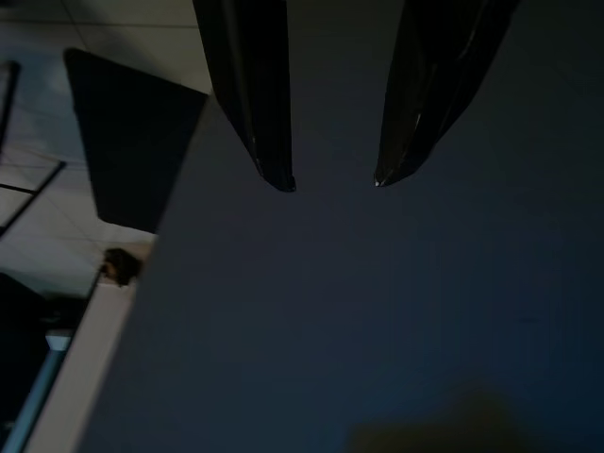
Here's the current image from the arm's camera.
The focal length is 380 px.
Please report the distance between the lens and the spot at (144,49). Report lengths in centimetres.
Answer:
Roughly 86.2 cm
Camera-to-spot at (58,48) range, in centimetres?
Answer:
Roughly 87.4 cm
The spot at (90,81) to the spot at (90,41), how far, in centimetres?
Answer:
Roughly 10.2 cm
Measure how far the spot at (58,48) and the spot at (24,74) are from each other. Report lengths in centimetres.
Answer:
Roughly 13.8 cm
Determine whether the spot at (90,41) is located at a distance greater than 40 cm from the camera. Answer yes or no.
Answer:
Yes
I need the actual distance from the spot at (74,75) to the spot at (144,49), not the on-screen one. Report lengths in centimetres.
Answer:
Roughly 21.3 cm
